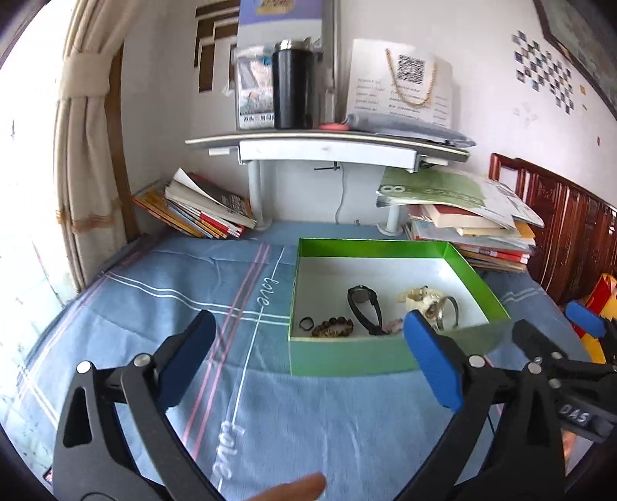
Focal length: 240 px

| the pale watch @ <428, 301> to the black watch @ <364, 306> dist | 9.4 centimeters |
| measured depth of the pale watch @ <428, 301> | 29.8 centimeters |
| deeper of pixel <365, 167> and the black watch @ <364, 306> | Pixel <365, 167> |
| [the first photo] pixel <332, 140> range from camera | 29.0 centimeters |
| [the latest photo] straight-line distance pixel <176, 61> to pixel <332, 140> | 57.7 centimeters |
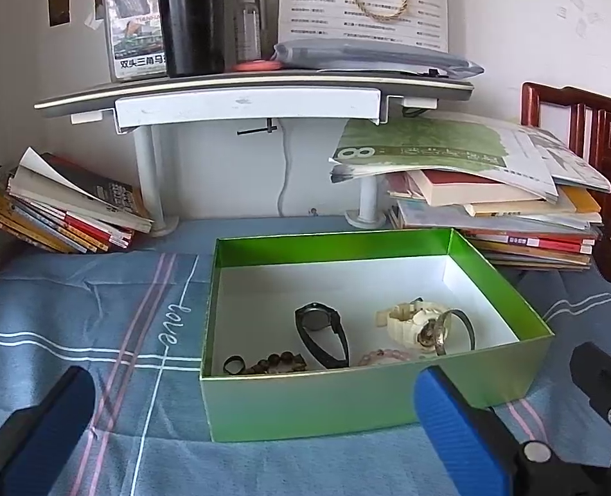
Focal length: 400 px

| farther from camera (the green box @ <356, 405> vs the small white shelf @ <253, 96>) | The small white shelf |
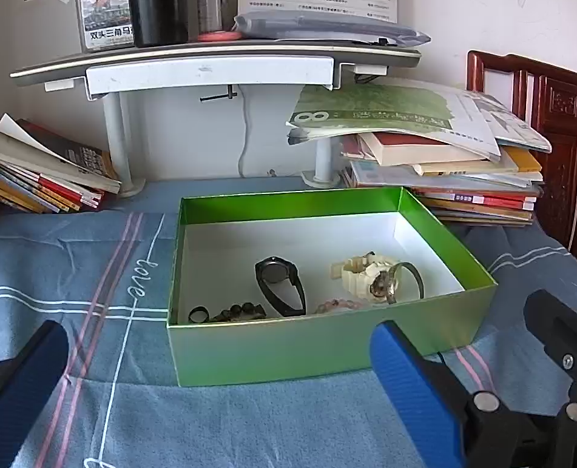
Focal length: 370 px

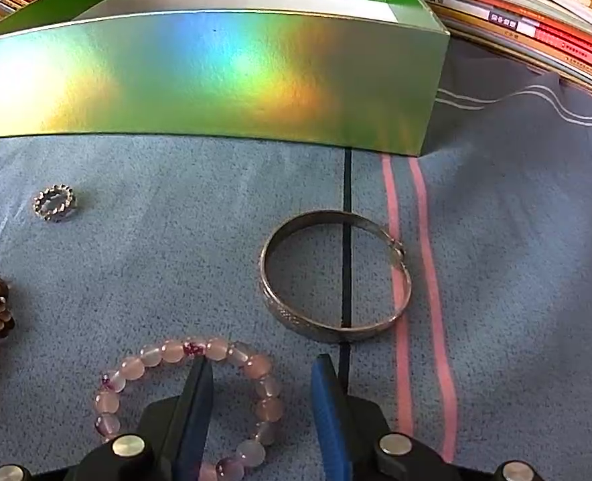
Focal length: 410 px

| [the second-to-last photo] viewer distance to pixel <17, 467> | 17.7 centimeters |
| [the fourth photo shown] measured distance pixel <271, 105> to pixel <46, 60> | 12.8 centimeters |
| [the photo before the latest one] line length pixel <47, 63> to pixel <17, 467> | 39.2 centimeters |
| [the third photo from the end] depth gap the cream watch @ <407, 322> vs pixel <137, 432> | 8.8 centimeters |
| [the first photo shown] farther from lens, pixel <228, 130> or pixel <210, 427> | Pixel <228, 130> |
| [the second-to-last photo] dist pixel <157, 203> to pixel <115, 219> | 9.1 centimeters |
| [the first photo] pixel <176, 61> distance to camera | 43.9 centimeters |
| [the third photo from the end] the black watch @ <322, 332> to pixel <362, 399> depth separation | 11.6 centimeters |
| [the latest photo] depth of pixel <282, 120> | 20.7 centimeters |
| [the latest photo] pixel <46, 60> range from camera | 18.0 centimeters |
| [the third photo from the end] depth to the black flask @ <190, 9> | 34.1 centimeters |
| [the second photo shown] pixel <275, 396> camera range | 24.6 centimeters |
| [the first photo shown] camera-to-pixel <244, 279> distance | 40.1 centimeters |
